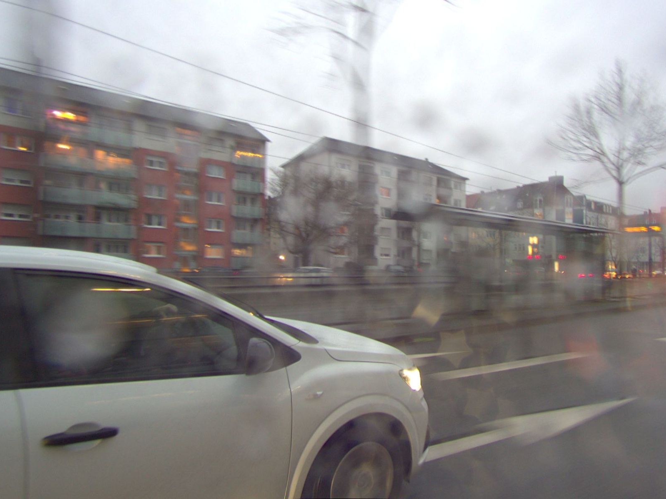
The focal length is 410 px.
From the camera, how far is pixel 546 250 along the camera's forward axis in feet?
38.8

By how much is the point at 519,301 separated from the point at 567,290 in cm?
274

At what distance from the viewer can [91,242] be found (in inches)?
1452

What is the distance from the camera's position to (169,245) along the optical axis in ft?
129

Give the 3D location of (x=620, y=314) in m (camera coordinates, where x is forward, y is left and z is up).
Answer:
(10.96, -7.88, -1.70)

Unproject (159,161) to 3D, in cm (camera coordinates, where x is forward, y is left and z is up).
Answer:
(3962, 1651, 805)

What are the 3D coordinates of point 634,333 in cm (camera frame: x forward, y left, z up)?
(798, -604, -161)

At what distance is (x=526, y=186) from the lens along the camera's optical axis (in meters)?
32.7

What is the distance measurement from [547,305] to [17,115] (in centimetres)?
1189

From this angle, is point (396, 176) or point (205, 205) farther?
point (396, 176)

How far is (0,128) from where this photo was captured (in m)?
32.6

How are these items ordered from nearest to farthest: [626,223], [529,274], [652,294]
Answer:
[529,274] → [652,294] → [626,223]

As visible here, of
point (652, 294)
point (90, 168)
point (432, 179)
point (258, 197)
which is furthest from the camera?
point (432, 179)

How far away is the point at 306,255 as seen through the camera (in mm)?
46305

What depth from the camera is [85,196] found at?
35470mm

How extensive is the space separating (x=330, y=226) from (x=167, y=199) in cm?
1572

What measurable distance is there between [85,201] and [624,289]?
126 ft

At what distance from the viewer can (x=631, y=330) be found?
8470 mm

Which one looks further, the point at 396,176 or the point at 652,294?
the point at 396,176

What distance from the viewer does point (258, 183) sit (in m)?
44.8

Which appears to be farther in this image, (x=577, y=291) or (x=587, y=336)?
(x=577, y=291)

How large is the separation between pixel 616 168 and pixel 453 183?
49419mm

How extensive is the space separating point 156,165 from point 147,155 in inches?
48.7
